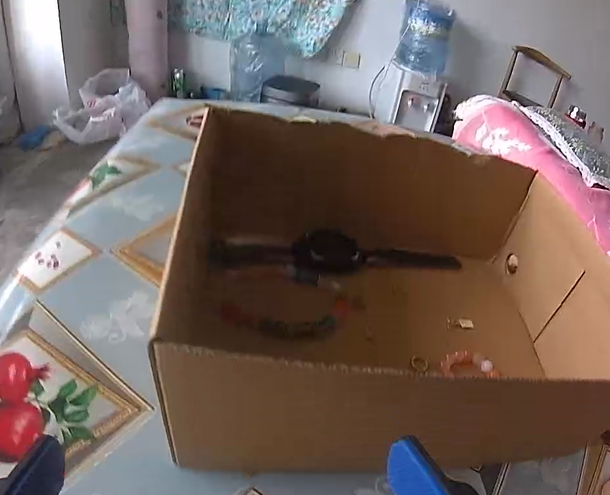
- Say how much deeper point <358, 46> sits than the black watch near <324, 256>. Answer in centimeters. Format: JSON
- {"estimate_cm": 157.8}
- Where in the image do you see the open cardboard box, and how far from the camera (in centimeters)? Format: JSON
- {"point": [350, 421], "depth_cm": 14.7}
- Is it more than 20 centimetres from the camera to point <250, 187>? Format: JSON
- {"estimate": true}
